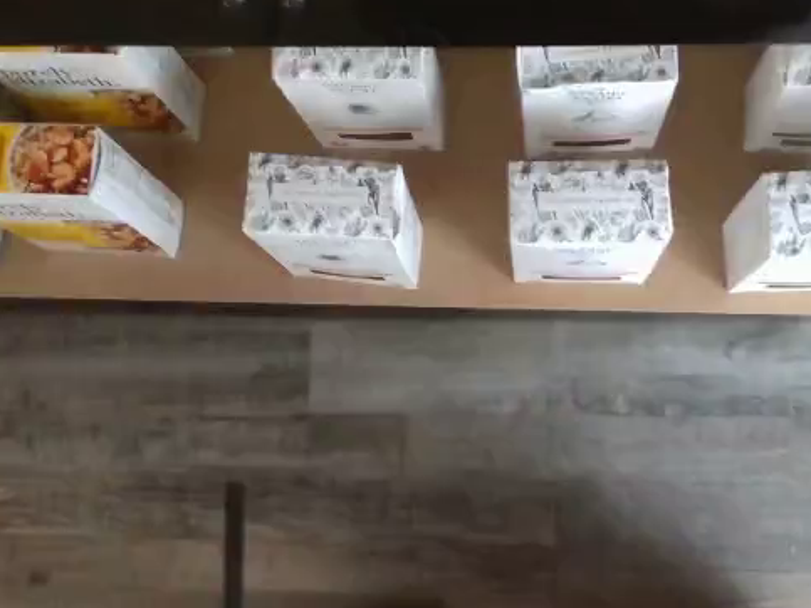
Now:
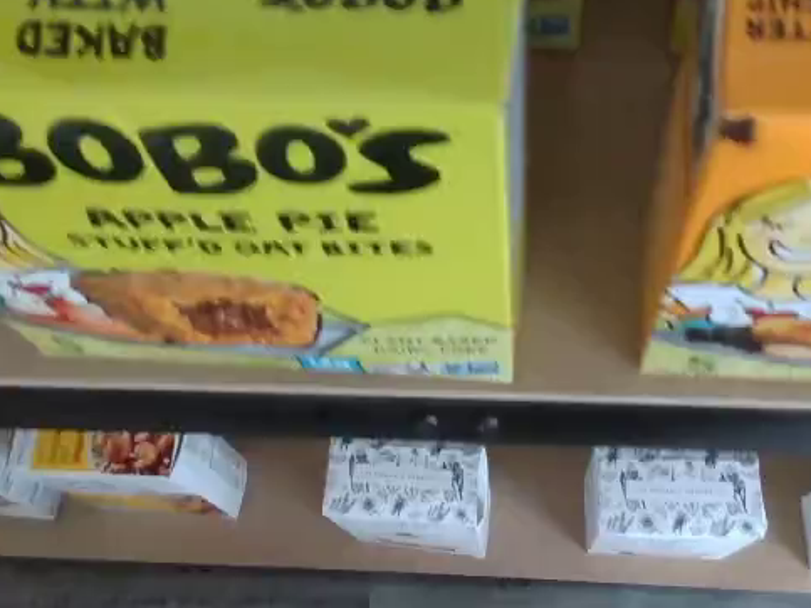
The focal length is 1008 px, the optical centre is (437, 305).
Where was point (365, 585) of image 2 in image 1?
[305, 322]
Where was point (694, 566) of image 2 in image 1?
[616, 291]
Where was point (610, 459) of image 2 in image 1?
[523, 172]
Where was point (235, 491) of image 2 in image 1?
[170, 227]
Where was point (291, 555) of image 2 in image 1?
[229, 289]
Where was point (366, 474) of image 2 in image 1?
[285, 193]
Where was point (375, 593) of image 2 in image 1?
[315, 329]
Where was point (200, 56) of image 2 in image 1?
out of view
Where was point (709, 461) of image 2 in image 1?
[619, 171]
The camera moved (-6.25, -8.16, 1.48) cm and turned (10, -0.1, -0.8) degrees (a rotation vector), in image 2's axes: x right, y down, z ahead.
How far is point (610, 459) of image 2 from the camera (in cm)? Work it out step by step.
Match in image 1: (523, 172)
Lens distortion: small
Without the rotation = (523, 172) rotated by (-10, 0.1, 0.8) degrees = (525, 350)
Parallax in y = 350 − 459 = -109 px
Pixels from centre = 350 − 305 = 45 px
Depth = (focal length × move down − pixels from centre × move ahead) ÷ parallax = (1008 × (-8.16) − 45 × 1.48) ÷ (-109) = (-8225.28 − 66.6) ÷ (-109) = -8291.88 ÷ (-109) = 76.1 cm
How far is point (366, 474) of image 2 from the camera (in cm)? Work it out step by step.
Match in image 1: (285, 193)
Lens distortion: small
Without the rotation = (285, 193) rotated by (-10, 0.1, 0.8) degrees = (288, 367)
Parallax in y = 367 − 474 = -107 px
Pixels from centre = 367 − 305 = 62 px
Depth = (focal length × move down − pixels from centre × move ahead) ÷ parallax = (1008 × (-8.16) − 62 × 1.48) ÷ (-107) = (-8225.28 − 91.76) ÷ (-107) = -8317.04 ÷ (-107) = 77.7 cm
